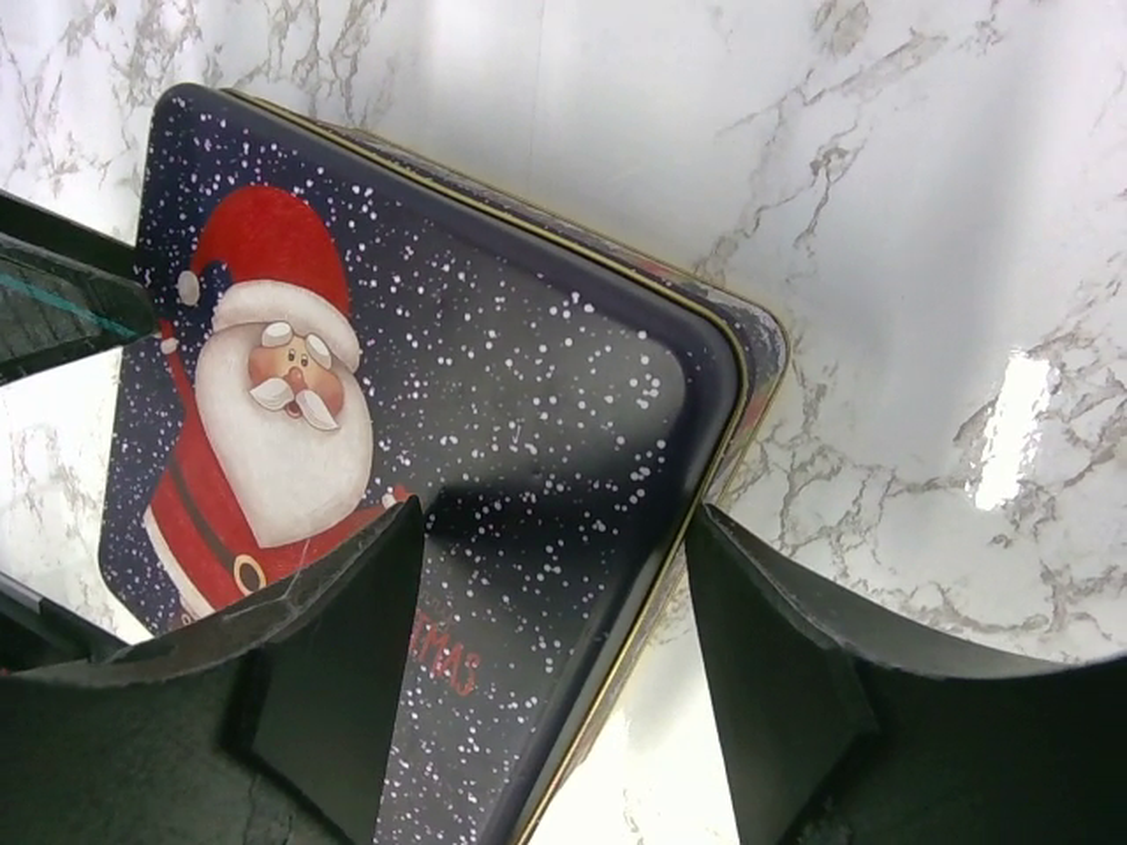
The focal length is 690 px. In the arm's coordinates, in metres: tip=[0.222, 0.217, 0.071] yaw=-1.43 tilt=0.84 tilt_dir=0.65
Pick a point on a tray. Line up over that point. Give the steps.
Tray: at (511, 370)
Where the gripper would land: (551, 520)
Gap right in the picture ≈ -0.002 m
Gap up in the picture ≈ 0.033 m
Picture right, in the arm's axes = (cos(yaw), sin(yaw)) = (cos(-1.43), sin(-1.43)) = (0.140, -0.990)
Picture up, in the arm's axes = (-sin(yaw), cos(yaw)) = (0.990, 0.140)
Move = gap right × picture right + gap up × picture up = -0.002 × (0.140, -0.990) + 0.033 × (0.990, 0.140) = (0.032, 0.007) m
New position = tip + move = (0.222, 0.217) + (0.032, 0.007) = (0.254, 0.224) m
Distance to move = √(0.032² + 0.007²) = 0.033 m
Lined up before the move (within 0.02 m)? 0.033 ≥ 0.02, so no
